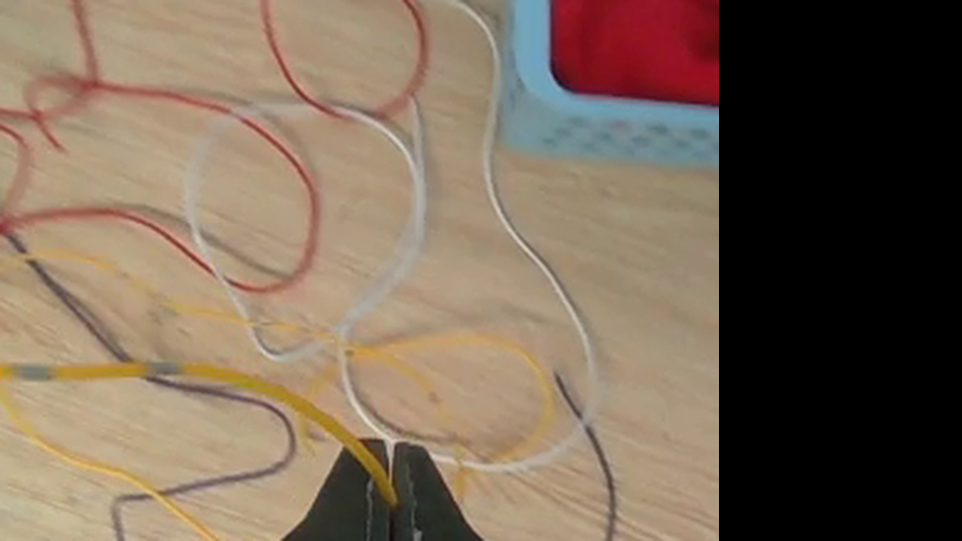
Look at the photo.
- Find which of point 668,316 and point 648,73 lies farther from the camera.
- Point 668,316.
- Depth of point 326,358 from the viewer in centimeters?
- 37.0 centimetres.
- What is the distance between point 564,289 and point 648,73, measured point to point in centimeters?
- 9.4 centimetres.
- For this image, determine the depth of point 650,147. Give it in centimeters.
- 36.0 centimetres.
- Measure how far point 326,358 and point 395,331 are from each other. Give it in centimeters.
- 2.9 centimetres.
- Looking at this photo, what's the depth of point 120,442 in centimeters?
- 35.8 centimetres.
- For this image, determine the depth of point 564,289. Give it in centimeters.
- 38.3 centimetres.
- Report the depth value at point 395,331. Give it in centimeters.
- 37.4 centimetres.
